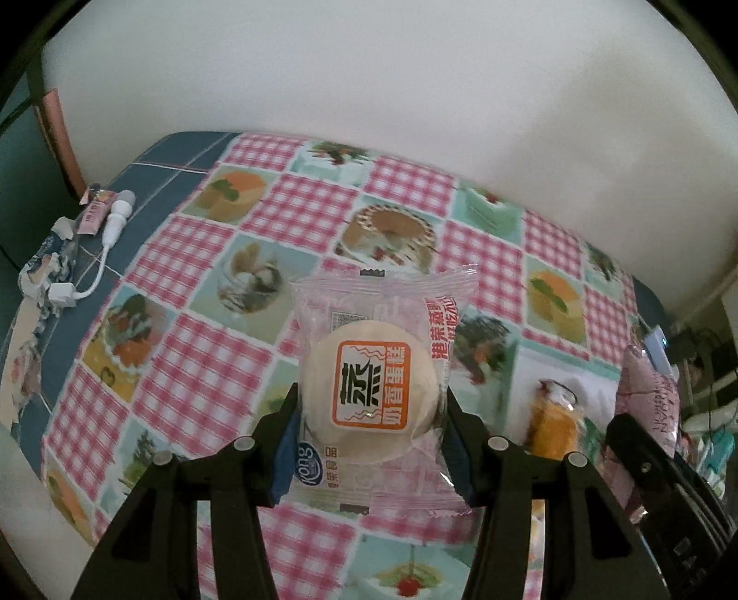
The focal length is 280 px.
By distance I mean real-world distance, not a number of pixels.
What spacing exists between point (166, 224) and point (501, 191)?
1.725 ft

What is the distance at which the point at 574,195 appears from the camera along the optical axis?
0.35m

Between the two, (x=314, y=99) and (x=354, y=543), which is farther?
(x=314, y=99)

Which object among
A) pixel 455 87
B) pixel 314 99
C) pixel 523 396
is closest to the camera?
pixel 523 396

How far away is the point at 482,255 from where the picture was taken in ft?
1.13

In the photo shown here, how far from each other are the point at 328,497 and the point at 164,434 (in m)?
0.21

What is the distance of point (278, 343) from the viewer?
0.26 m

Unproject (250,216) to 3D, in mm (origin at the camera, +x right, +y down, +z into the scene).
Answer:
(-153, -131, 332)

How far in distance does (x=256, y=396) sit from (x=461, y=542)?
23.1 centimetres

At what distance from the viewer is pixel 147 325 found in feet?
0.81

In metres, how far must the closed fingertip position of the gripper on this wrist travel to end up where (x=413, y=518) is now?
0.16

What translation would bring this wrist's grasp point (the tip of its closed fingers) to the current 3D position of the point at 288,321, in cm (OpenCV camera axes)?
(-7.8, -3.1, 14.1)

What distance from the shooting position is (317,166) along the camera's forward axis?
0.37 metres

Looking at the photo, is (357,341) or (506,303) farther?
(506,303)

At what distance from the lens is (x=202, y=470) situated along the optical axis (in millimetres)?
65

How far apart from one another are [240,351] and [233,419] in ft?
0.22

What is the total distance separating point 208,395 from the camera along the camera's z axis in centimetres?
22.6

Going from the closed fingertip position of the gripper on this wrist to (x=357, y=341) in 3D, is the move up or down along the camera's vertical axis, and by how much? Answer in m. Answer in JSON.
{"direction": "up", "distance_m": 0.027}

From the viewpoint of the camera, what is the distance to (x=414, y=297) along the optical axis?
0.342 feet

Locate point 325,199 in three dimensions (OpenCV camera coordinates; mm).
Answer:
(-57, -158, 357)

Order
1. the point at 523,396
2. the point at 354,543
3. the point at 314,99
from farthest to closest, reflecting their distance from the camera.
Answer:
the point at 314,99, the point at 523,396, the point at 354,543

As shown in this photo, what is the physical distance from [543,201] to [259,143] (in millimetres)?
487

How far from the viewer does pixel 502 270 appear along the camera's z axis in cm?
33.7

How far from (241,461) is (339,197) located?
1.171 ft

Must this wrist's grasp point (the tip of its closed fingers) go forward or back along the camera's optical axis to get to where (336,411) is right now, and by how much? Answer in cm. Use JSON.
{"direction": "back", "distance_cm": 4.1}

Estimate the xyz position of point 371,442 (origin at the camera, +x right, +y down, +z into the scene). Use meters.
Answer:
(0.001, 0.042, 0.088)

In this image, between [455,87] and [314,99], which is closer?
[455,87]
